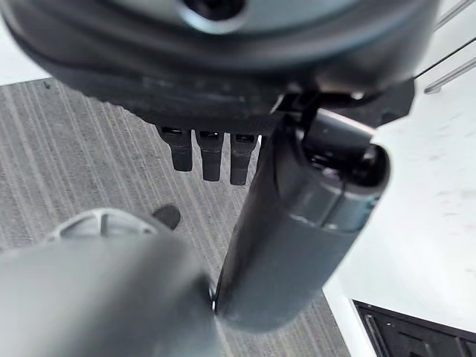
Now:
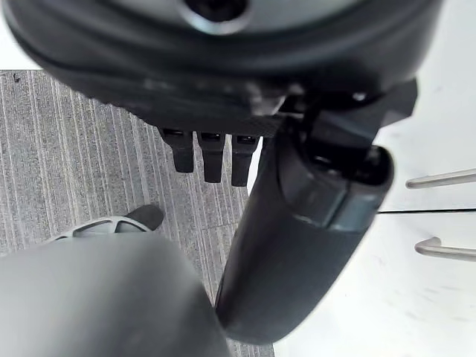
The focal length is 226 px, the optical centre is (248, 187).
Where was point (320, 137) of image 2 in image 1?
on the gripper
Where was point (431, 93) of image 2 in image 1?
out of view
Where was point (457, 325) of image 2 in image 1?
[465, 140]
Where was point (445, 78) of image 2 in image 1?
out of view
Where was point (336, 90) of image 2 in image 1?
on the gripper
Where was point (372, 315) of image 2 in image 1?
[402, 183]
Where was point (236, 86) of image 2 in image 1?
on the gripper
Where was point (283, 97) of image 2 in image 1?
on the gripper
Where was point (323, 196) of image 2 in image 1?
on the gripper
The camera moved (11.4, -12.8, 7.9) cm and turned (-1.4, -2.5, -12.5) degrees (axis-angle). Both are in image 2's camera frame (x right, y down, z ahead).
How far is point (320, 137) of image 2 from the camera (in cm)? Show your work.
In image 1: it moves with the camera, so can't triangulate
Depth: about 5.4 cm
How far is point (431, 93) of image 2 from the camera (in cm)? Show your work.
In image 1: out of view, so can't triangulate
Depth: about 18.9 cm
